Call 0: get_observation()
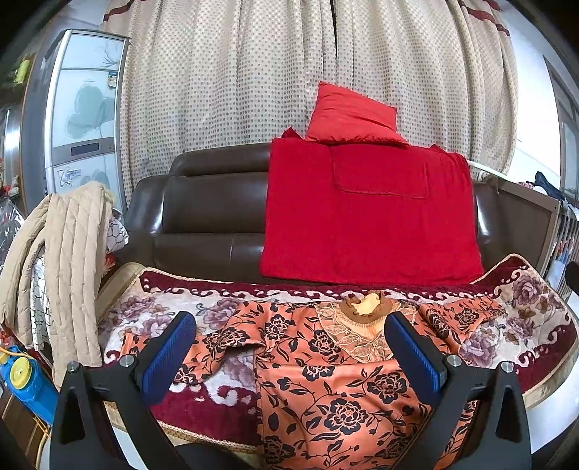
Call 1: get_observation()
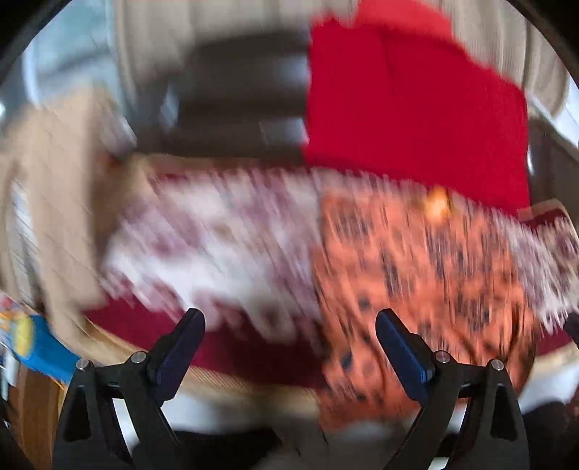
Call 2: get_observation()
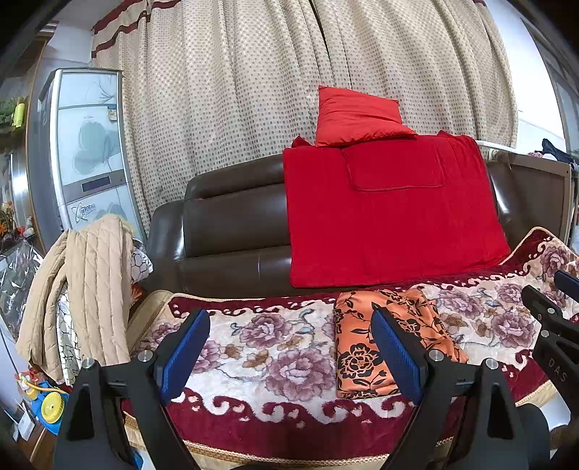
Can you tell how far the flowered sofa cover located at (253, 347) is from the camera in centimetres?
39.2
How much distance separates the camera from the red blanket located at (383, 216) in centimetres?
55.7
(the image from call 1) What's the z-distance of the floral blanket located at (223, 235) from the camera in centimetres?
29.2
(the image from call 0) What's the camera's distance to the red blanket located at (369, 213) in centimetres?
58.1
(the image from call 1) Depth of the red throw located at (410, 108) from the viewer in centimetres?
36.2
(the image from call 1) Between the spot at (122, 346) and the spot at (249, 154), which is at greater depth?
spot at (249, 154)
